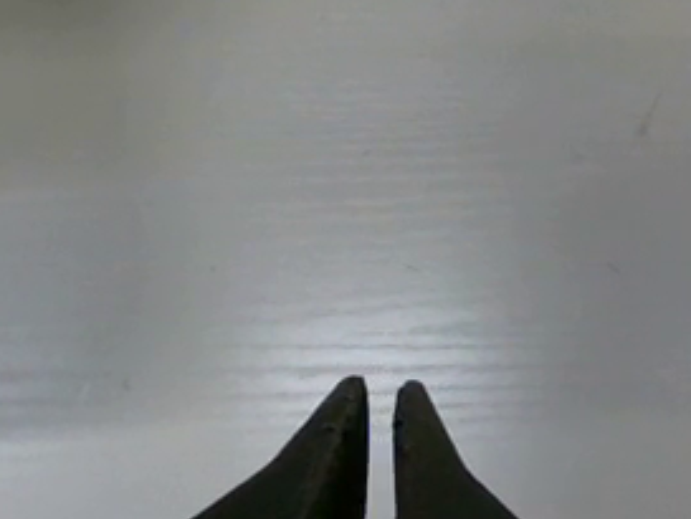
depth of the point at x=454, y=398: 274 mm
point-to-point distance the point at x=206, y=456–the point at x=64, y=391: 40 mm
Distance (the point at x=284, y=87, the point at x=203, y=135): 22 mm
